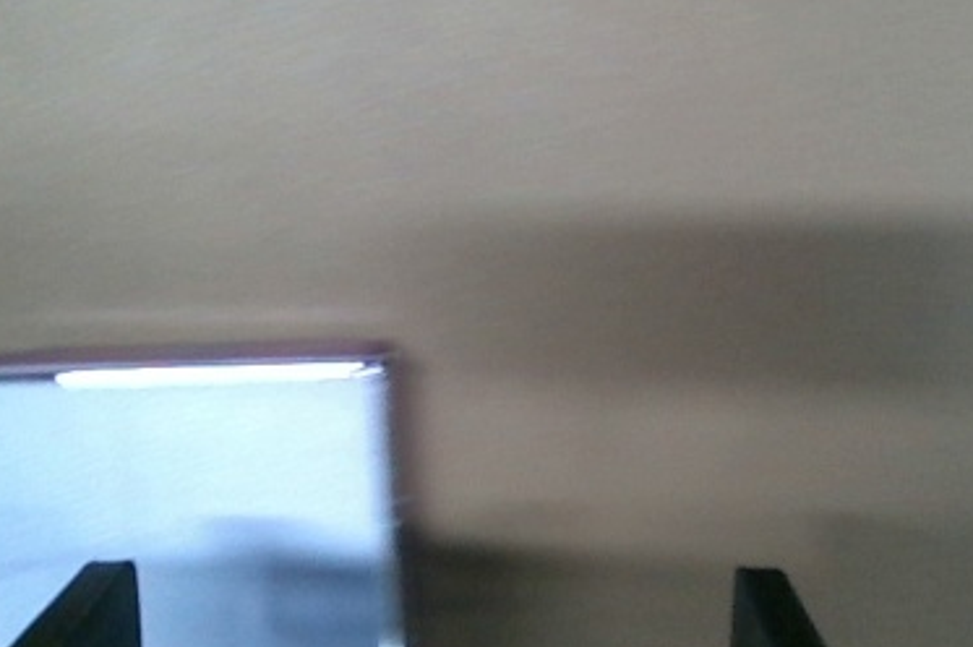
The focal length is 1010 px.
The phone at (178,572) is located 5 cm from the end effector's fingertips.
